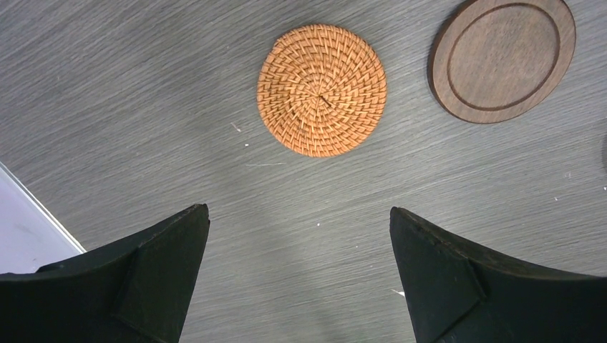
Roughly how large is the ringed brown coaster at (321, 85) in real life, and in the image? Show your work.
Actual size ≈ 9.8 cm
Edges: (292, 150), (350, 33)
Size in pixels = √((350 − 292)² + (150 − 33)²) = 131 px
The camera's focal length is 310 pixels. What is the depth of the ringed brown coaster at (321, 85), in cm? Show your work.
Depth = focal length × actual size ÷ size in pixels = 310 × 9.8 ÷ 131 = 23.2 cm
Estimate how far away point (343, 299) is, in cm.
34.6
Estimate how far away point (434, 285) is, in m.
0.098
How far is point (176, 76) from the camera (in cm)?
24.4
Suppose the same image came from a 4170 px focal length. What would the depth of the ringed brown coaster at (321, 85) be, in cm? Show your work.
Depth = focal length × actual size ÷ size in pixels = 4170 × 9.8 ÷ 131 = 312.0 cm
